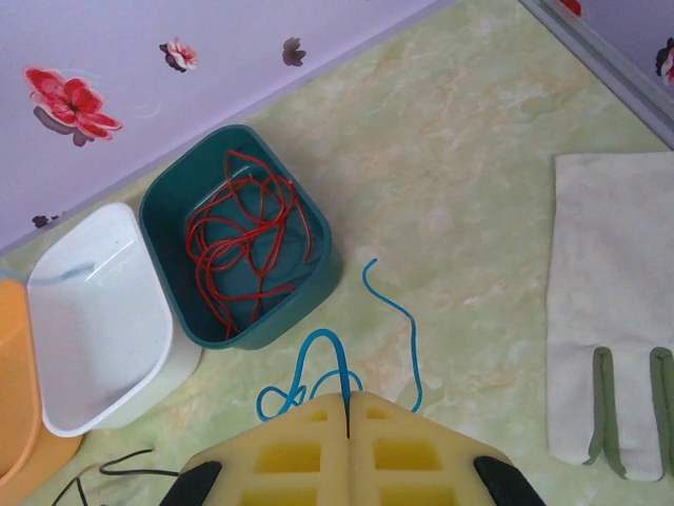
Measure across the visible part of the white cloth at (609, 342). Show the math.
Physical span ~ 24.6 cm
Edges: (609, 154), (609, 464)
Span in the image = 464 - 154 = 310 px
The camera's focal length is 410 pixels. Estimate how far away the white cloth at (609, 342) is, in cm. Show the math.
Depth = focal length * physical span / span in the image = 410 * 24.6 / 310 = 32.5 cm
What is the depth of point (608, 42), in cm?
45.4
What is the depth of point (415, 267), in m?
0.388
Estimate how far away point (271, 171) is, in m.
0.429
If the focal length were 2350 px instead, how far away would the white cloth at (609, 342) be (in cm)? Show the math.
Depth = focal length * physical span / span in the image = 2350 * 24.6 / 310 = 186.5 cm
